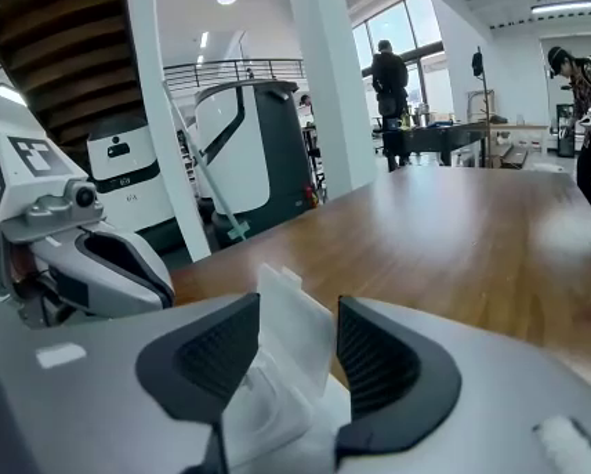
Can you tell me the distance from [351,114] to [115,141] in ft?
5.033

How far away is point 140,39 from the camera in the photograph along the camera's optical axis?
0.519 m

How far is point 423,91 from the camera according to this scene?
14.517 ft

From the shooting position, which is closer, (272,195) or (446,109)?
(272,195)

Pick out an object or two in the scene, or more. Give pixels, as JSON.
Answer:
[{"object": "raised lid", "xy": [292, 321]}]

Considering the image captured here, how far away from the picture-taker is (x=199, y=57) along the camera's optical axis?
4.686m

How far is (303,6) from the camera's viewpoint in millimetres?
679

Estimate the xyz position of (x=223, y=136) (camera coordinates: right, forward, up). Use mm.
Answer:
(-439, 1100, 587)

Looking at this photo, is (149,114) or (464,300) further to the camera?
(149,114)

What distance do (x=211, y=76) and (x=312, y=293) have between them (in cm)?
744.9

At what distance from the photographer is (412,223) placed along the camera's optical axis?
1.196 ft

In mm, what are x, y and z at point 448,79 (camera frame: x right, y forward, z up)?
(4099, 3696, 3930)

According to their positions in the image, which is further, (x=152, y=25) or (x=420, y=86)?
(x=420, y=86)

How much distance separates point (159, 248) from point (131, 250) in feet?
5.287

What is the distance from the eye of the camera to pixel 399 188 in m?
0.542

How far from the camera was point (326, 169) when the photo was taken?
116.9cm

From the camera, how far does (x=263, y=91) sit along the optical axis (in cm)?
106.6

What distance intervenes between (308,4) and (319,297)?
1.293 metres
